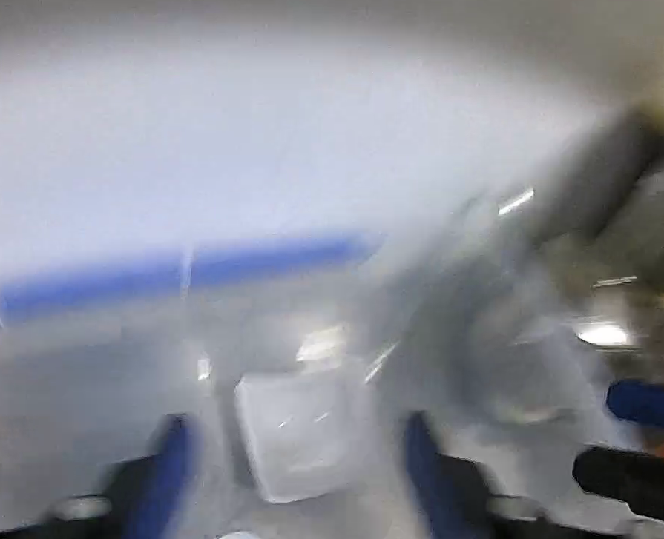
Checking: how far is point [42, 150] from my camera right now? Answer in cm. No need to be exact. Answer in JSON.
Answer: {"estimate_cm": 19}
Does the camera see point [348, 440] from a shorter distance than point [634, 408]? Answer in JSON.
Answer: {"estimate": false}
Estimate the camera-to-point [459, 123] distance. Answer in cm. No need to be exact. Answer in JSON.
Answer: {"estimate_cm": 29}
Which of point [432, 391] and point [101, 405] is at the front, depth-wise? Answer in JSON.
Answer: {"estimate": "point [101, 405]"}
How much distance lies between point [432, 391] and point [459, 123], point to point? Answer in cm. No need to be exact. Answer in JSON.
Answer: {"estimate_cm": 20}
